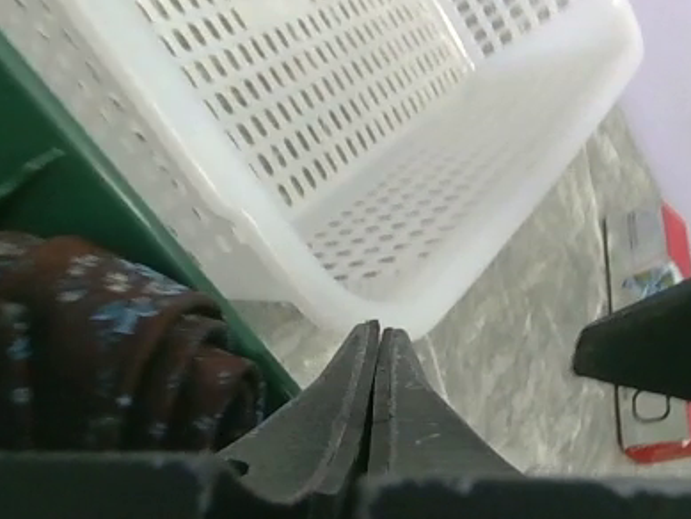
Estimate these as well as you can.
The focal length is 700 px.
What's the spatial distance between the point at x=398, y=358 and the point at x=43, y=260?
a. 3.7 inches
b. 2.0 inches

a.

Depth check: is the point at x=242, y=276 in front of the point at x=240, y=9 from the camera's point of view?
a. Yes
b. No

a.

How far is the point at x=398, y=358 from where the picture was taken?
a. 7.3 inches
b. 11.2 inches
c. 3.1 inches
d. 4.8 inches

d.

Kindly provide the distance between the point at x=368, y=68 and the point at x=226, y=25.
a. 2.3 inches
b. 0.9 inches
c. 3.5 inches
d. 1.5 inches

c.

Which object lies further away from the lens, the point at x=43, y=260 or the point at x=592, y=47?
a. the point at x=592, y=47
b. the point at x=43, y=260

a.

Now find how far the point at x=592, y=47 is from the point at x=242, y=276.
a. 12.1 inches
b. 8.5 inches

a.

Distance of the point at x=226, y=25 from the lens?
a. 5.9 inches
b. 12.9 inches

b.

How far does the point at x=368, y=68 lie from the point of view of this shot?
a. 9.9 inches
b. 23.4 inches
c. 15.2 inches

c.

